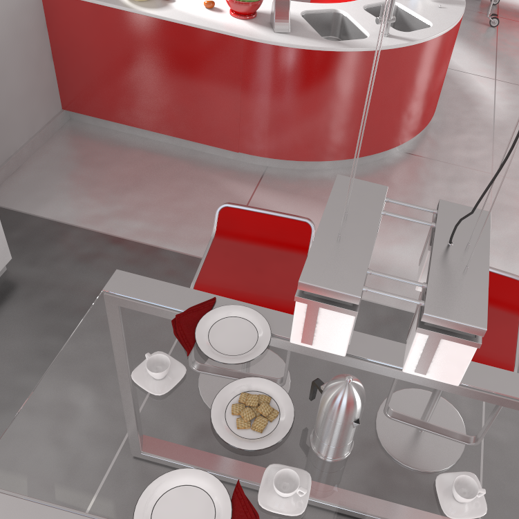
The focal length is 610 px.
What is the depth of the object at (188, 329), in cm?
177.3
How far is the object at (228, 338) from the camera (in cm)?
176.1
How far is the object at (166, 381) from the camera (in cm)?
163.2
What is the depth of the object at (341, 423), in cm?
147.7
